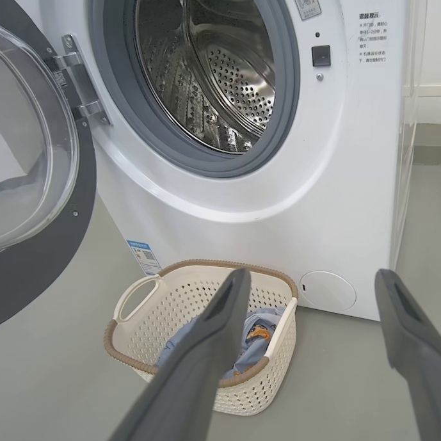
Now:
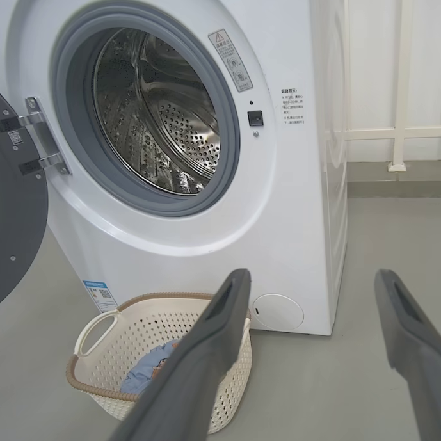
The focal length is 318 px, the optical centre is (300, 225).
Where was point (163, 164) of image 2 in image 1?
[211, 118]
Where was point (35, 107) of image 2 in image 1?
[72, 47]
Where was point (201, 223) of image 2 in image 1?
[249, 186]
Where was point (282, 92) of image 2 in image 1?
[360, 18]
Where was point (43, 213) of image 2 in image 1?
[83, 167]
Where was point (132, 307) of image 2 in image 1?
[174, 273]
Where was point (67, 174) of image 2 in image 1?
[108, 125]
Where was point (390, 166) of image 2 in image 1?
out of view
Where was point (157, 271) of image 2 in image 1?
[201, 236]
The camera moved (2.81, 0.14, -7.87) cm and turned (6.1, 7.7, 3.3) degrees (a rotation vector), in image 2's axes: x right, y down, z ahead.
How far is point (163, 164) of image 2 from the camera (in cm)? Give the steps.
Same point in image 1: (211, 118)
Lens distortion: small
Corrected for the turn = (211, 118) rotated by (-6.1, -7.7, -3.3) degrees = (161, 157)
Parallax in y = 157 - 164 = -7 px, too small to triangulate
Depth ≈ 68.4 cm
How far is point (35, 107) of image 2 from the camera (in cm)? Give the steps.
Same point in image 1: (72, 47)
Lens distortion: too large to triangulate
Depth ≈ 50.3 cm
